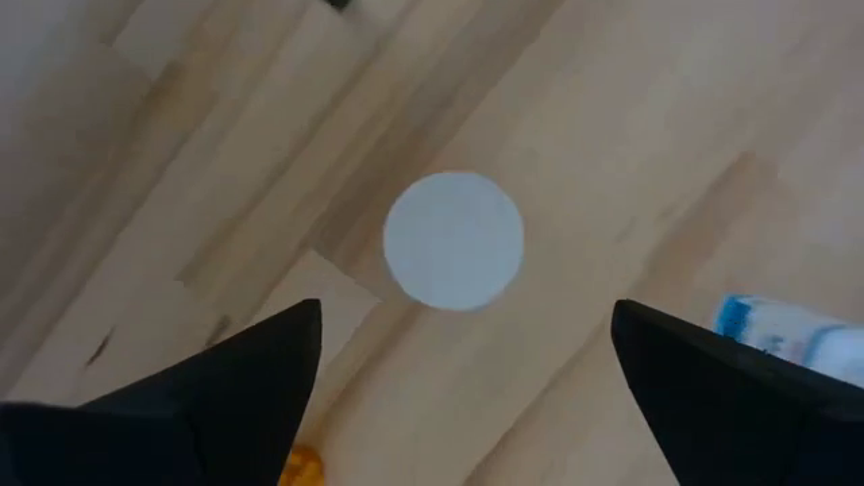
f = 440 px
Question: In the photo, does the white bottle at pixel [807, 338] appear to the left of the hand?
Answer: nope

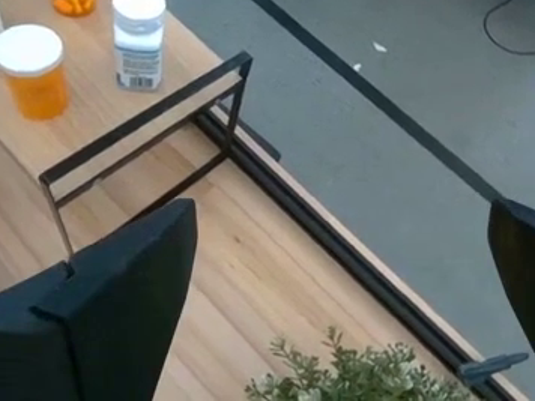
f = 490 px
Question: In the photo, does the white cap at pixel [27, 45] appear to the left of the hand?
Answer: yep

